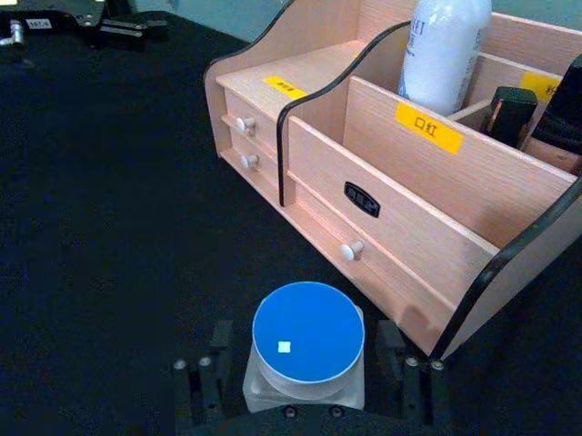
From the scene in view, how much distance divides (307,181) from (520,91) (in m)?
0.140

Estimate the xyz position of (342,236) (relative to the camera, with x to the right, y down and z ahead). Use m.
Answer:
(0.040, 0.014, 0.266)

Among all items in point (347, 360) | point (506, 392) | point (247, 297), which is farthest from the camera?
point (247, 297)

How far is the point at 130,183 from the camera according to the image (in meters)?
0.343

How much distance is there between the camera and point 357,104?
268 mm

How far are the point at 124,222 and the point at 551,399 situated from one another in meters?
0.322

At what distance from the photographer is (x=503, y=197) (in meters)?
0.202

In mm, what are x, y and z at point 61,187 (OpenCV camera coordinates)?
(-219, -29, 341)

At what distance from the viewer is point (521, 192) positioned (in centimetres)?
19.2

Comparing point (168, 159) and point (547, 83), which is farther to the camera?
point (168, 159)

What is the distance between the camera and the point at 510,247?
15.1cm

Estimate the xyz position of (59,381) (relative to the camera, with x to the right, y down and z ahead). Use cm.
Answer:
(-13.5, 9.7, 20.9)

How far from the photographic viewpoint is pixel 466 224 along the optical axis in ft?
0.757

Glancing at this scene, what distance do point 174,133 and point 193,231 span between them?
6.58 inches

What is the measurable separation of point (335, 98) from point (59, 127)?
34.6cm

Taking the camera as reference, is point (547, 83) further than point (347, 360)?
Yes

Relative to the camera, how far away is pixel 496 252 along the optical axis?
6.15 inches

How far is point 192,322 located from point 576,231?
0.271 meters

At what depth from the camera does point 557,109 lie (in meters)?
0.179

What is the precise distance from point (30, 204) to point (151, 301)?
0.569 ft

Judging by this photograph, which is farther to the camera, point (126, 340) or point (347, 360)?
point (126, 340)

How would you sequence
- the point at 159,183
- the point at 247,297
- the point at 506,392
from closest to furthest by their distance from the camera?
the point at 506,392
the point at 247,297
the point at 159,183

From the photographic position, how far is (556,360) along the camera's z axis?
21.3 cm
